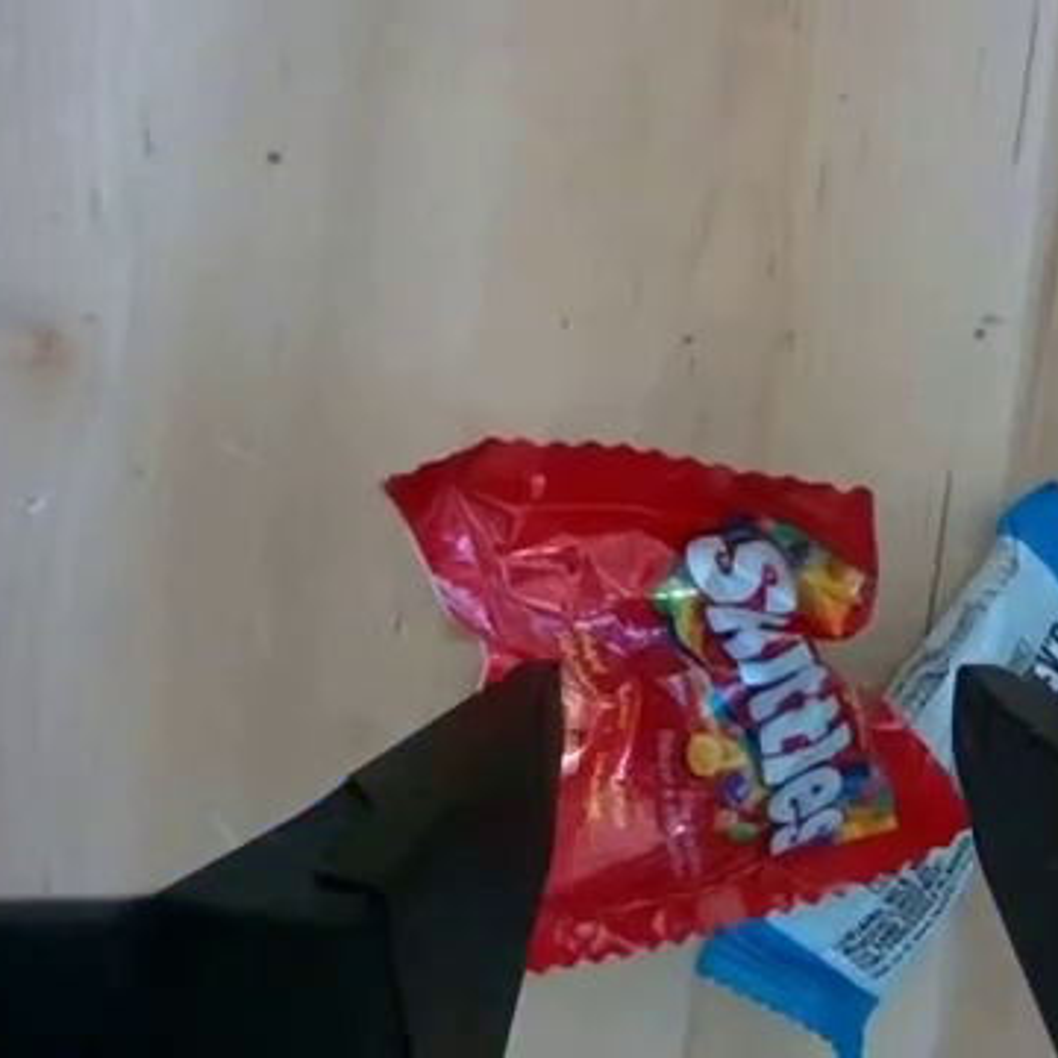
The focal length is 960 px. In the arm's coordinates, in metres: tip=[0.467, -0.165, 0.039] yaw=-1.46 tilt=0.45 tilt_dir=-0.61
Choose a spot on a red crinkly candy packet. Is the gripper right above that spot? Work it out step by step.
Red crinkly candy packet: at (650, 568)
Where the gripper would land: (734, 690)
Offset right in the picture ≈ -0.009 m
Offset up in the picture ≈ 0.015 m
Picture right, in the arm's axes = (cos(yaw), sin(yaw)) = (cos(-1.46), sin(-1.46)) = (0.111, -0.994)
Picture up, in the arm's axes = (-sin(yaw), cos(yaw)) = (0.994, 0.111)
Move = offset right * picture right + offset up * picture up = -0.009 * (0.111, -0.994) + 0.015 * (0.994, 0.111) = (0.014, 0.011) m
Goal = tip + move = (0.467, -0.165) + (0.014, 0.011) = (0.481, -0.154) m
Distance to move = sqrt(0.014^2 + 0.011^2) = 0.018 m
Lined up (within 0.02 m)? 0.018 < 0.02, so yes
